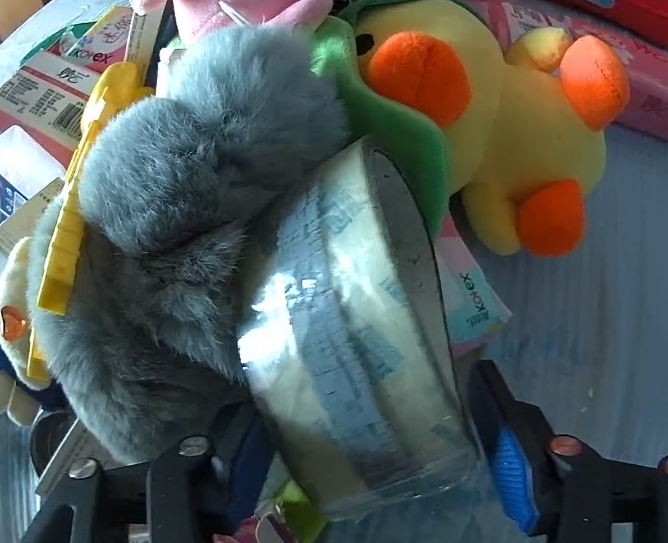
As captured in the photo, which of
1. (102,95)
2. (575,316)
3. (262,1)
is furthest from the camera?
(575,316)

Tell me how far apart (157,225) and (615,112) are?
197mm

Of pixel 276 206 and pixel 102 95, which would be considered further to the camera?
pixel 102 95

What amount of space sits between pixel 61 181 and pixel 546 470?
24.4 cm

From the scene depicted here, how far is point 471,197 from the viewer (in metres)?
0.194

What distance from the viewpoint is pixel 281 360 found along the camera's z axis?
90 millimetres

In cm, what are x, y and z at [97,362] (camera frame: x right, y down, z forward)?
(-6.7, 2.5, 9.6)

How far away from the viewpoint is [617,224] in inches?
8.42

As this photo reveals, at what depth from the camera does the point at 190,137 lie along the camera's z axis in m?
0.097

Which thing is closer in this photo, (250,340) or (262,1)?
(250,340)

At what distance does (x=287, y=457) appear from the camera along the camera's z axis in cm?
9.3

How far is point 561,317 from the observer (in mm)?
194

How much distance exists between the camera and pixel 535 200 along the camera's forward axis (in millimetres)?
175

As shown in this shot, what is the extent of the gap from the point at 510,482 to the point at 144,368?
96 millimetres

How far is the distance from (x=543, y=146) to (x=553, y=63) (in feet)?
0.148

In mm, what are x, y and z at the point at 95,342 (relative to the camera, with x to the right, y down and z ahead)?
(-67, 20, 96)

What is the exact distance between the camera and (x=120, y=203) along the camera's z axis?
0.318ft

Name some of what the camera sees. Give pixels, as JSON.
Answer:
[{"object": "wide clear tape roll", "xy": [350, 327]}]
